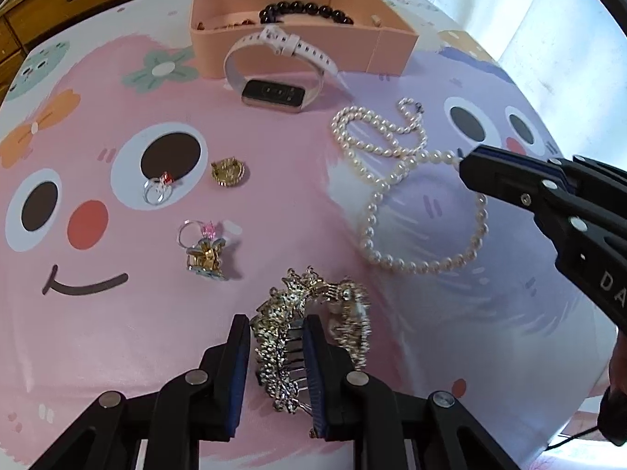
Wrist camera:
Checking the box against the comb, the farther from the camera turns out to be the box.
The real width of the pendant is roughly 0.02 metres.
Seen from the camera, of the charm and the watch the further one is the watch.
